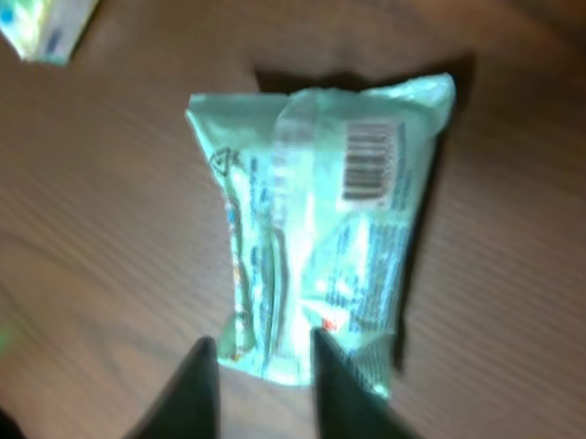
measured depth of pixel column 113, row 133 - 18.5 centimeters
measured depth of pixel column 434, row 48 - 13.4 centimeters
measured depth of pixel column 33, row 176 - 21.3 centimeters
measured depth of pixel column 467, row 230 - 14.9 centimeters
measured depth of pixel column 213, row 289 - 19.5 centimeters
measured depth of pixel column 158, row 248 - 19.9 centimeters
